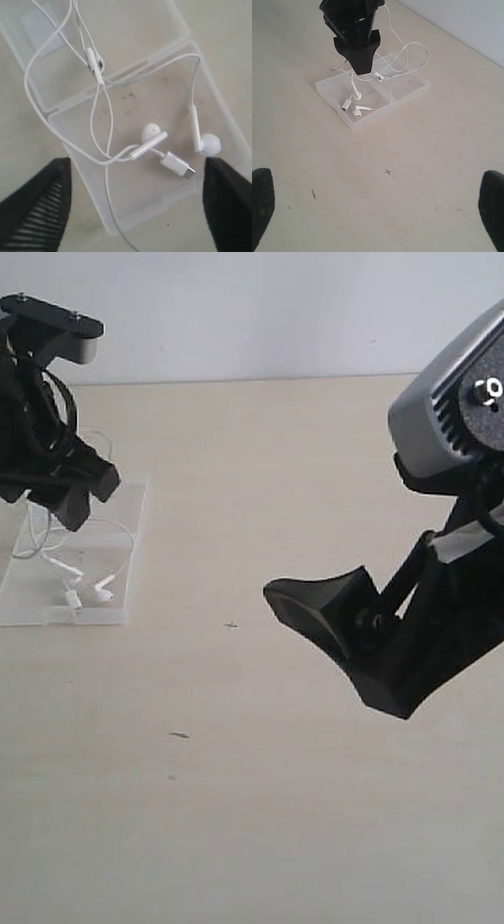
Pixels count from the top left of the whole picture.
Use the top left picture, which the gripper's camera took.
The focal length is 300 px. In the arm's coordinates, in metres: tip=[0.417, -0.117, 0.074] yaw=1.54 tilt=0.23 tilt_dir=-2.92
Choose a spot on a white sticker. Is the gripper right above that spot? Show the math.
White sticker: at (40, 27)
Going straight down, the gripper lands at: (146, 128)
Gap right in the image ≈ -0.074 m
Gap up in the image ≈ 0.070 m
Image right, in the arm's axes = (cos(yaw), sin(yaw)) = (cos(1.54), sin(1.54)) = (0.031, 1.000)
Image up, in the arm's axes = (-sin(yaw), cos(yaw)) = (-1.000, 0.031)
Move = gap right × image right + gap up × image up = -0.074 × (0.031, 1.000) + 0.070 × (-1.000, 0.031) = (-0.072, -0.072) m
Goal = tip + move = (0.417, -0.117) + (-0.072, -0.072) = (0.345, -0.189) m
Distance to move = √((-0.072)² + (-0.072)²) = 0.102 m
Lined up (within 0.02 m)? 0.102 ≥ 0.02, so no
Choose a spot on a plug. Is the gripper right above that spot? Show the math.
Plug: at (177, 165)
Going straight down, the gripper lands at: (146, 128)
Gap right in the image ≈ 0.023 m
Gap up in the image ≈ -0.026 m
Image right, in the arm's axes = (cos(yaw), sin(yaw)) = (cos(1.54), sin(1.54)) = (0.031, 1.000)
Image up, in the arm's axes = (-sin(yaw), cos(yaw)) = (-1.000, 0.031)
Move = gap right × image right + gap up × image up = 0.023 × (0.031, 1.000) + (-0.026) × (-1.000, 0.031) = (0.027, 0.022) m
Goal = tip + move = (0.417, -0.117) + (0.027, 0.022) = (0.444, -0.095) m
Distance to move = √(0.027² + 0.022²) = 0.035 m
Lined up (within 0.02 m)? 0.035 ≥ 0.02, so no
